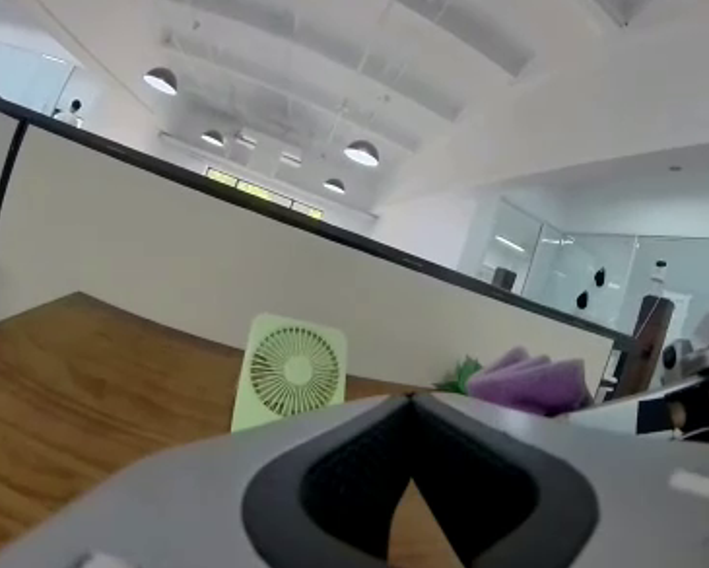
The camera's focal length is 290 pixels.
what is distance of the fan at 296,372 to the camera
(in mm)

362 mm

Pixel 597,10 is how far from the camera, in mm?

1357 mm

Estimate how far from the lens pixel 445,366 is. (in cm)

66.5 cm

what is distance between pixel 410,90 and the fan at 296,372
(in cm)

464.8 cm

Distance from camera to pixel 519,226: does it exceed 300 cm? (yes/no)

Yes

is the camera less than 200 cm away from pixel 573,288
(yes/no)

No

